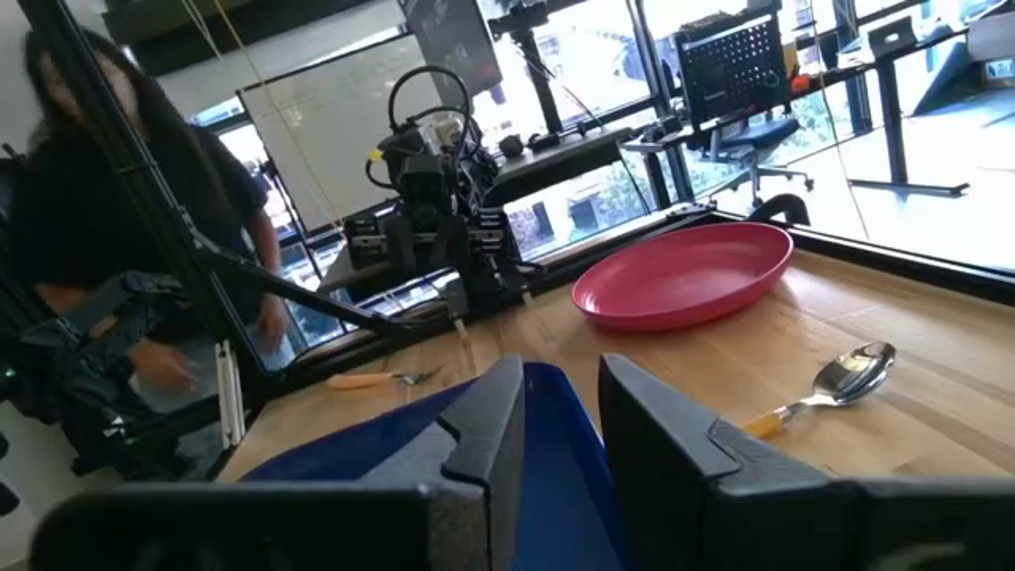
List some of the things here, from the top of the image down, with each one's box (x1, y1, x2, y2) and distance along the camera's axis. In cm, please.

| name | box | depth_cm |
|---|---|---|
| black monitor | [398, 0, 503, 106] | 123.8 |
| black office chair | [674, 8, 814, 208] | 227.1 |
| laptop | [868, 16, 917, 60] | 253.3 |
| standing desk | [622, 29, 969, 197] | 302.6 |
| whiteboard | [239, 35, 441, 232] | 285.2 |
| red oval plate | [573, 222, 793, 331] | 64.7 |
| metal spoon | [742, 343, 896, 438] | 35.1 |
| blue plastic tray | [243, 363, 630, 571] | 34.0 |

